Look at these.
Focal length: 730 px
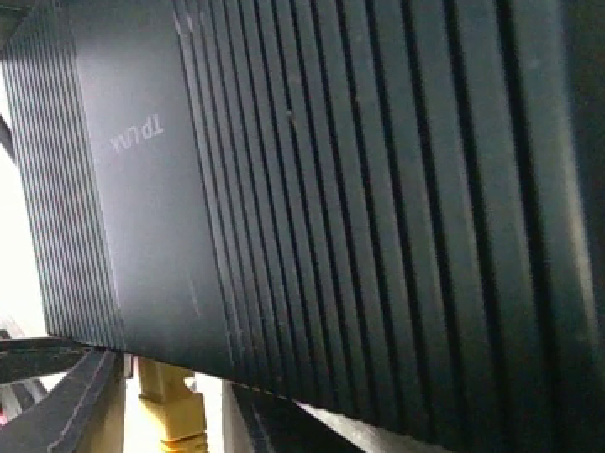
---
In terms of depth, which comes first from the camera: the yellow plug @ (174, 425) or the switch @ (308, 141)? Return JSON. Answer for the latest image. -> {"answer": "switch"}
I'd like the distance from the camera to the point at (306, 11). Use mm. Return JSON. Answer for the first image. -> {"answer_mm": 67}
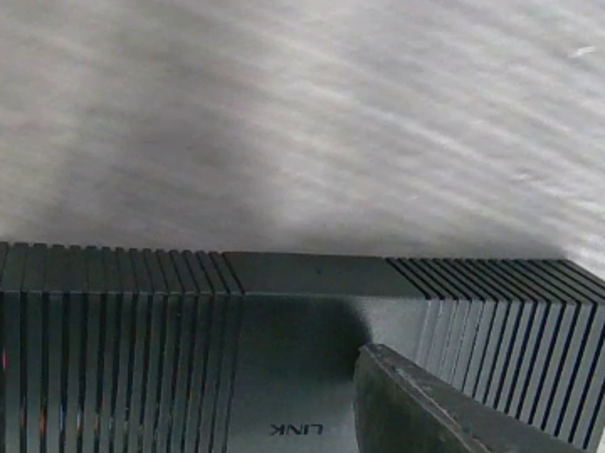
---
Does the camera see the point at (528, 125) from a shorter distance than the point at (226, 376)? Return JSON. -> {"answer": false}
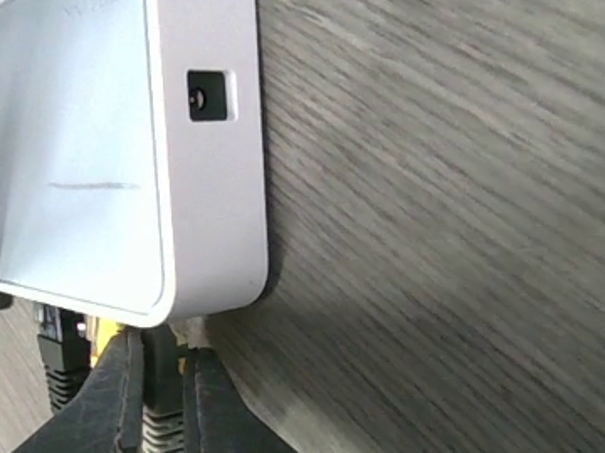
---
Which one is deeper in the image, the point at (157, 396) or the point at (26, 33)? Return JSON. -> {"answer": "point at (26, 33)"}
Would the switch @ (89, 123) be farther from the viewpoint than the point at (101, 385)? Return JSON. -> {"answer": true}
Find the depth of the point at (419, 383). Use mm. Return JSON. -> {"answer_mm": 121}
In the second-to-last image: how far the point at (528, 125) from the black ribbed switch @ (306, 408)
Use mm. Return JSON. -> {"answer_mm": 83}
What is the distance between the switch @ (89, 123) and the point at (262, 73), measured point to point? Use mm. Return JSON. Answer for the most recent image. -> {"answer_mm": 33}
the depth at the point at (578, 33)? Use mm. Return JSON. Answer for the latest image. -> {"answer_mm": 96}
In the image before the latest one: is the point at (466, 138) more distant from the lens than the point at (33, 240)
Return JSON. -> {"answer": true}
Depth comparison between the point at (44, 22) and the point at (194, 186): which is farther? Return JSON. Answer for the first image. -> {"answer": "point at (44, 22)"}
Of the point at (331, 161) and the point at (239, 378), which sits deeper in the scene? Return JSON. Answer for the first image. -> {"answer": "point at (239, 378)"}
